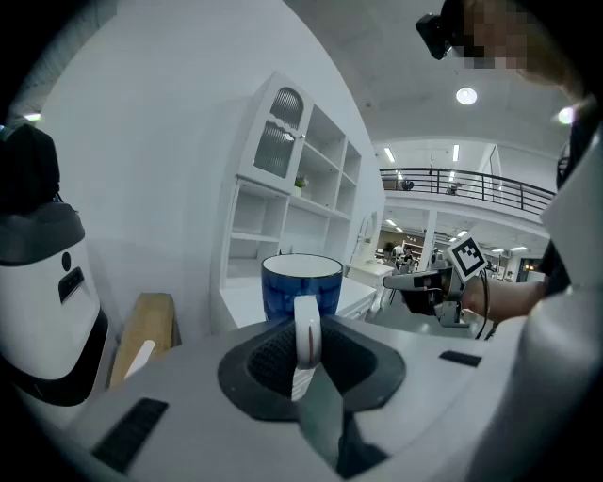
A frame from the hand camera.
what is distance of pixel column 298, row 252 to the camera
(1) 2.24 meters
(2) 1.20 meters
(3) 4.15 meters
2

Compute the depth of pixel column 344, row 183 in camera coordinates.
(1) 1.17 meters
(2) 2.25 meters
(3) 4.32 meters
(4) 8.28 meters
1

What's the depth of pixel column 354, row 196 in this frame?
(1) 0.77 meters
(2) 1.20 meters
2

how far away is pixel column 188, row 175 from pixel column 417, row 211
(1) 2.73 meters
(2) 9.67 meters
(3) 1.45 meters
(4) 5.14 meters
4

